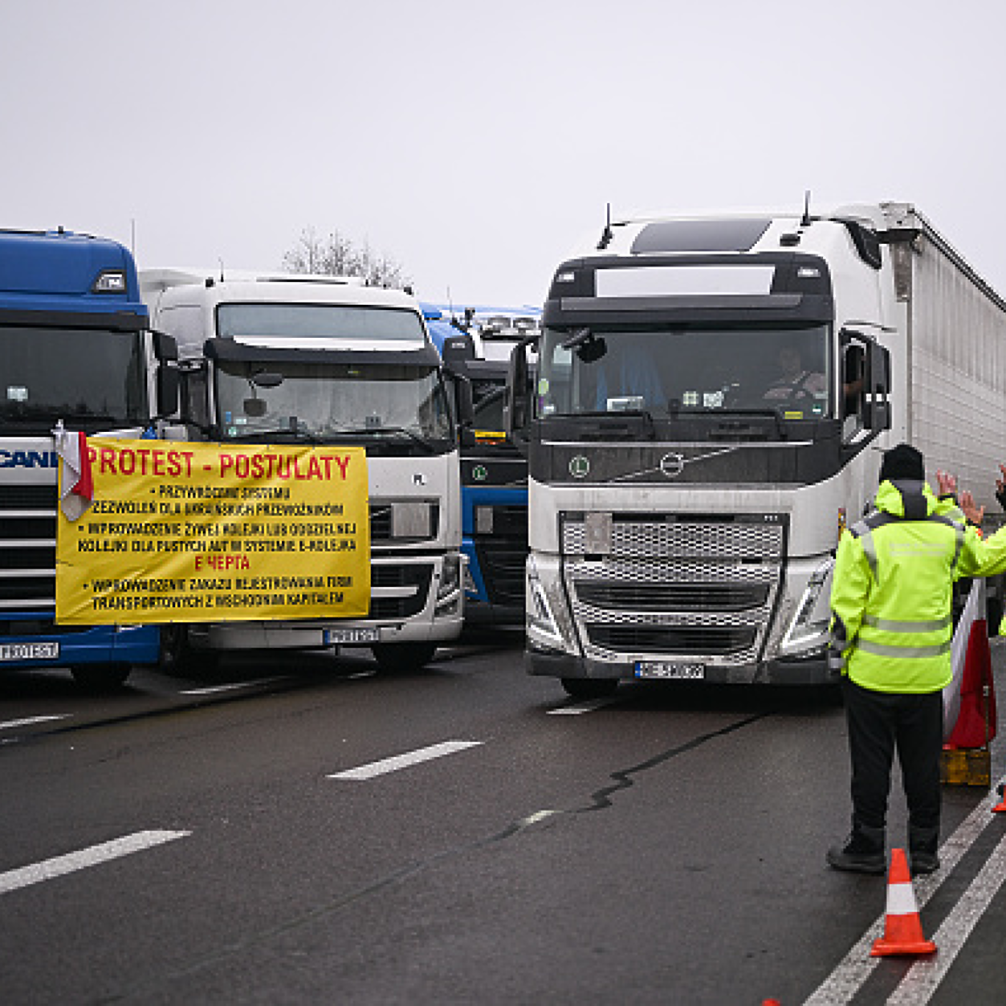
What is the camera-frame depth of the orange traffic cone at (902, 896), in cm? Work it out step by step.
Edges: (902, 849), (880, 957)
Actual span across the view ~ 39.9 cm
Span in pixels = sqrt((902 - 880)**2 + (957 - 849)**2) = 110 px
Focal length ~ 1800 px
Distance from the camera = focal length * actual span / span in pixels = 1800 * 39.9 / 110 = 652.9 cm
